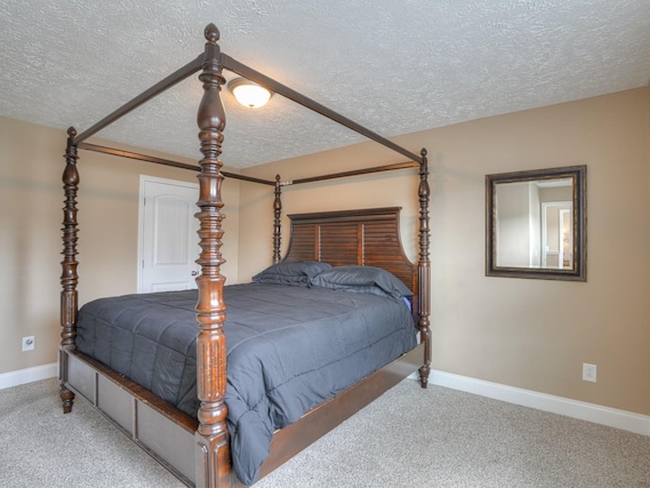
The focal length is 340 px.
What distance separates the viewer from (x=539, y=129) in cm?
267

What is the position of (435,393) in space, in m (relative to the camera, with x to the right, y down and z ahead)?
(0.95, 1.28, 2.91)

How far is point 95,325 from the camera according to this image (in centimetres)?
235

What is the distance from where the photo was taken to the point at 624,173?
2.34 meters

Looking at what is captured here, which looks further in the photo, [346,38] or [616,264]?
[616,264]

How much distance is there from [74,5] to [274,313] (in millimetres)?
1852

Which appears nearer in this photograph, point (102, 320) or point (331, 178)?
point (102, 320)

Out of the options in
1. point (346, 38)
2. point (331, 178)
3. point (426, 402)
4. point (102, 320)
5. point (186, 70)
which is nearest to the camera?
point (186, 70)

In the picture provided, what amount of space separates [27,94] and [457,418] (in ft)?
13.1

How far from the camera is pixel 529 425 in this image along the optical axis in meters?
2.36

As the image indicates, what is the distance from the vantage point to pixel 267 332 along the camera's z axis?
1.74 metres

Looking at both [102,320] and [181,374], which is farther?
[102,320]

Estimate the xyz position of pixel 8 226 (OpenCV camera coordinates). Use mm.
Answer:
(-2818, -153, 3120)

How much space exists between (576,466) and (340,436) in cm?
137

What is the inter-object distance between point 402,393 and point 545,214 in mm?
1863

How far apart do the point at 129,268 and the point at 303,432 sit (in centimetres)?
307

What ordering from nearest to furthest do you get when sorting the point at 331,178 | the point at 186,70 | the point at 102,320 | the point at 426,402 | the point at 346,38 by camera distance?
the point at 186,70, the point at 346,38, the point at 102,320, the point at 426,402, the point at 331,178

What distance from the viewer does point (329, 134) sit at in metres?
3.45

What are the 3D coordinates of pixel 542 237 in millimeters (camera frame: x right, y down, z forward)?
(1705, -54, 2641)

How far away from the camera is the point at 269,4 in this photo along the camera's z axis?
159 cm

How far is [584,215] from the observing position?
8.12 ft

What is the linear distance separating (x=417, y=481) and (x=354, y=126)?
6.79 feet

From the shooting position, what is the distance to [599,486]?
1.75m
